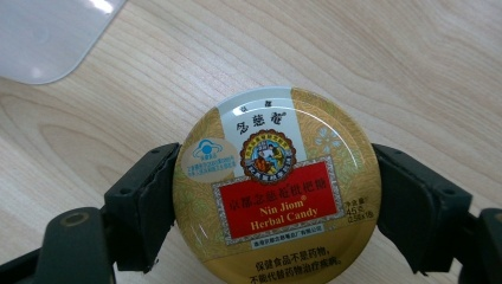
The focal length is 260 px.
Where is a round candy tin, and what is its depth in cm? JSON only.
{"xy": [277, 191], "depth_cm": 8.0}
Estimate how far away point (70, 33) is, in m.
0.144
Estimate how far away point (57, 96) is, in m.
0.142
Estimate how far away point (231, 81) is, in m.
0.146
